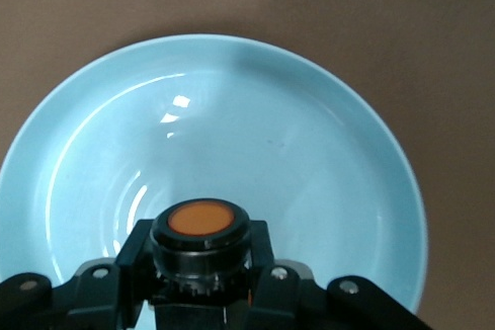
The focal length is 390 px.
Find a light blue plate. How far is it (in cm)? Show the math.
Position in the image: (168, 120)
Endpoints: (9, 151), (414, 180)
Size in pixels = √((414 − 9)² + (180 − 151)²) = 406 px
Physical size ≈ 17.3 cm
Depth = focal length × physical size / size in pixels = 390 × 17.3 / 406 = 16.6 cm
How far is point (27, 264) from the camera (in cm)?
17.9
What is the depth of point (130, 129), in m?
0.172
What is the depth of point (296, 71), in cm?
16.1
